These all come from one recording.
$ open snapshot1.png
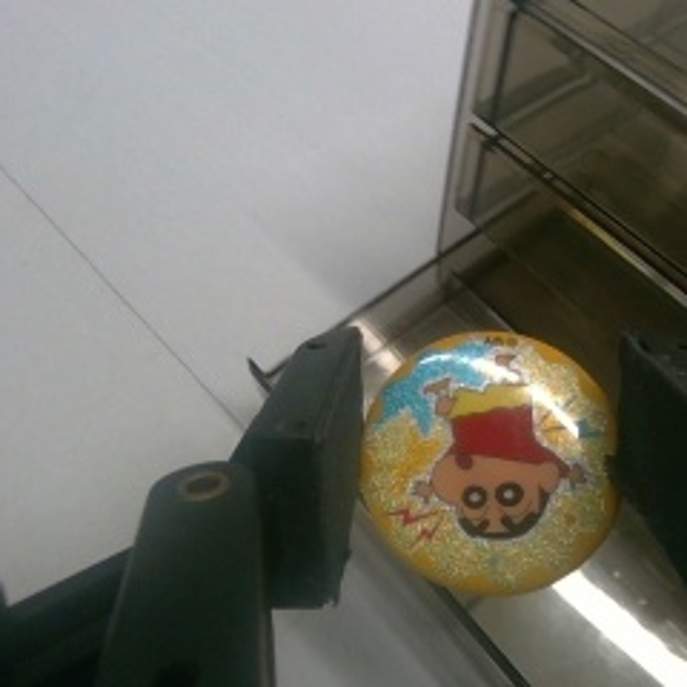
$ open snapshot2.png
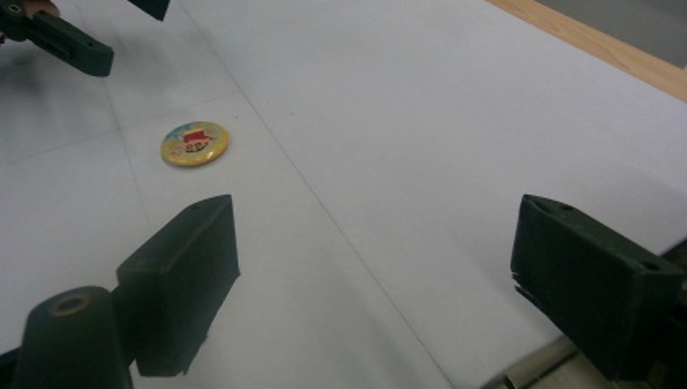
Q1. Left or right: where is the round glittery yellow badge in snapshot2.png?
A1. left

